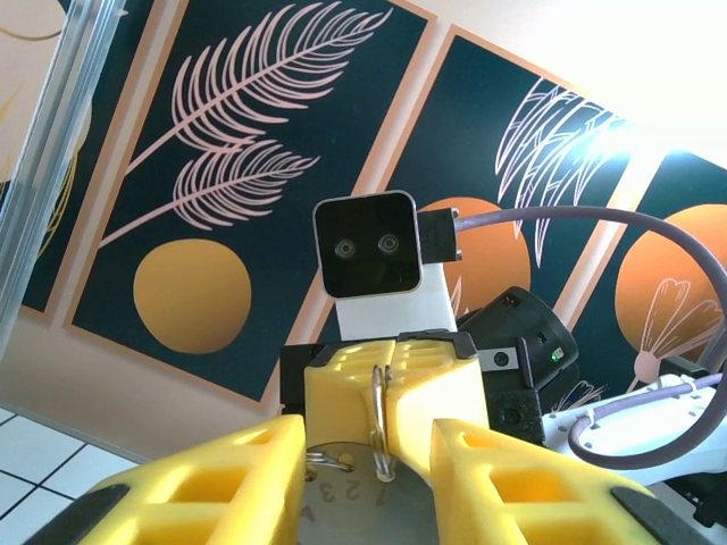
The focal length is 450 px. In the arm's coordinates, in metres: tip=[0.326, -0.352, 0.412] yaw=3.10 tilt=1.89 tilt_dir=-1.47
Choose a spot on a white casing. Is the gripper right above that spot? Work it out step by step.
White casing: at (372, 317)
Going straight down, the gripper lands at: (364, 446)
Gap right in the picture ~ 0.000 m
Gap up in the picture ~ 0.101 m
Picture right, in the arm's axes = (cos(yaw), sin(yaw)) = (cos(3.10), sin(3.10)) = (-0.999, 0.042)
Picture up, in the arm's axes = (-sin(yaw), cos(yaw)) = (-0.042, -0.999)
Move = gap right * picture right + gap up * picture up = 0.000 * (-0.999, 0.042) + 0.101 * (-0.042, -0.999) = (-0.004, -0.101) m
New position = tip + move = (0.326, -0.352) + (-0.004, -0.101) = (0.322, -0.453) m
Length of the move = sqrt((-0.004)**2 + (-0.101)**2) = 0.101 m
Lined up (within 0.02 m)? 0.101 >= 0.02, so no
